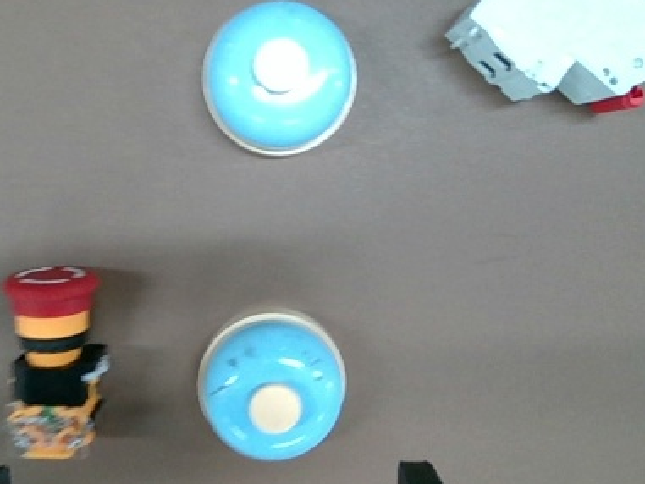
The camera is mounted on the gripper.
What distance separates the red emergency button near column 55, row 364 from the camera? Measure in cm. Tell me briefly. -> About 26.2 cm.
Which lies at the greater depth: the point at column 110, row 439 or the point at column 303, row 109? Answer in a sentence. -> The more distant is the point at column 110, row 439.
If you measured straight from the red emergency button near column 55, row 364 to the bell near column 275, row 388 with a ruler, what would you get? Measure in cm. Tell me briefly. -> Roughly 9.2 cm in a straight line.
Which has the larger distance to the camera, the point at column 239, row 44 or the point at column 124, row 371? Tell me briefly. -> The point at column 124, row 371, by depth.
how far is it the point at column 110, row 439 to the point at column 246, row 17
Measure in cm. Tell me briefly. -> Just about 19.4 cm.
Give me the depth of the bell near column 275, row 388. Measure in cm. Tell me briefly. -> 26.0 cm from the camera.
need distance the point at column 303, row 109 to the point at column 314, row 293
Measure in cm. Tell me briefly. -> About 8.5 cm, straight-line.
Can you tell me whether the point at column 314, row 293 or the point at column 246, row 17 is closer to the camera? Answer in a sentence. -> That's the point at column 246, row 17.
